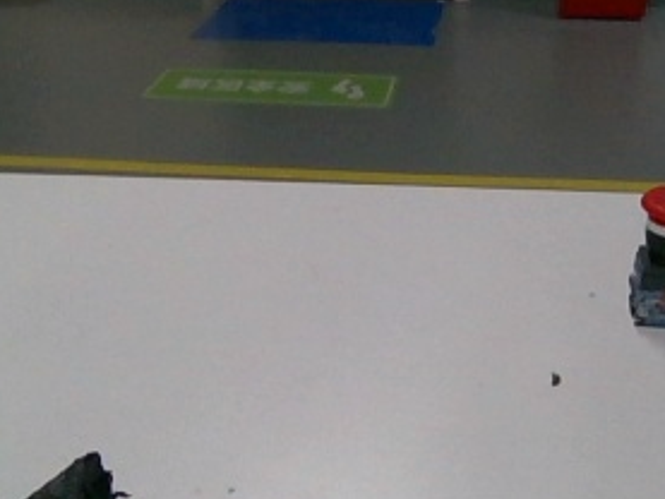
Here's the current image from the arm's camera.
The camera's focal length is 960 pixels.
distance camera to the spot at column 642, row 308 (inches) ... 20.4
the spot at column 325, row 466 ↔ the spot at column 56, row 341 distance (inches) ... 7.4
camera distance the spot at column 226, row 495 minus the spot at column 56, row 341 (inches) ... -4.5
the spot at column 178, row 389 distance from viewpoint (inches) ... 19.6
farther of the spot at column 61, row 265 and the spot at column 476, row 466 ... spot at column 61, row 265
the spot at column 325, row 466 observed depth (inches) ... 17.4
